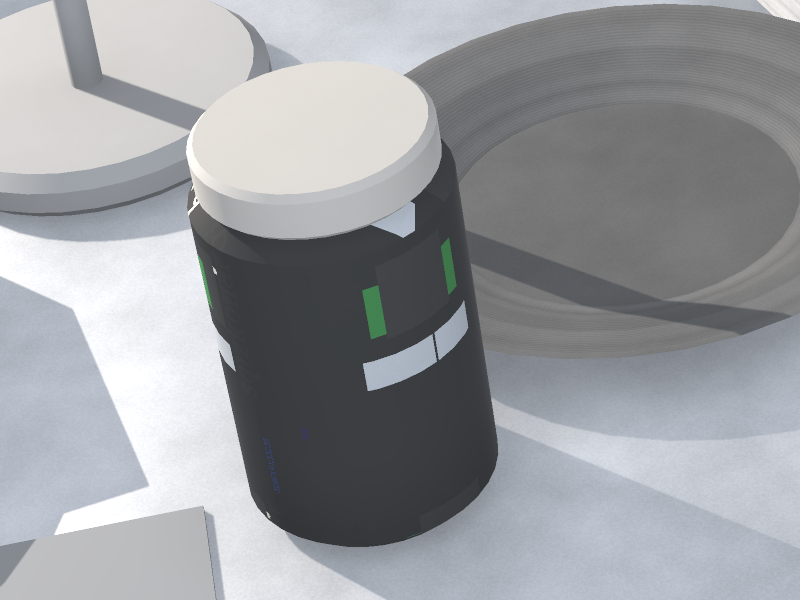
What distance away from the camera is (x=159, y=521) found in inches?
33.31

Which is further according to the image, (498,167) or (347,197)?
(498,167)

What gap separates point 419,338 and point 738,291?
5.66 inches

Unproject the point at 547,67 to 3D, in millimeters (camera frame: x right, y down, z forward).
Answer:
(52, -83, 1002)

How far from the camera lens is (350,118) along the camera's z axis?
778mm

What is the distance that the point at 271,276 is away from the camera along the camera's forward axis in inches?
30.09

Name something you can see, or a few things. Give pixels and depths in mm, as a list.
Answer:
- jar (343, 302): 767 mm

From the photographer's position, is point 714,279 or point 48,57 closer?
point 714,279

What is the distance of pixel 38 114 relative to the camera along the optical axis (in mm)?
1012

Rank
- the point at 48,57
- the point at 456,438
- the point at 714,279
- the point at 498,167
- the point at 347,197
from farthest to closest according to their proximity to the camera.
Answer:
1. the point at 48,57
2. the point at 498,167
3. the point at 714,279
4. the point at 456,438
5. the point at 347,197

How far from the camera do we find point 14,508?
864mm

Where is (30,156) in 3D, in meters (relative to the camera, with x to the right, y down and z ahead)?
(-0.130, -0.050, 0.990)

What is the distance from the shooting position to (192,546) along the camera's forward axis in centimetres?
83.5

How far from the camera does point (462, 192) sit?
96.0cm

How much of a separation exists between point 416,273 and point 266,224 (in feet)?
0.147

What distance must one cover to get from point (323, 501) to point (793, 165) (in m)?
0.229

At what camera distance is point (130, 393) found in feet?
2.960

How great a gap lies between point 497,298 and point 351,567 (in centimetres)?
12.2
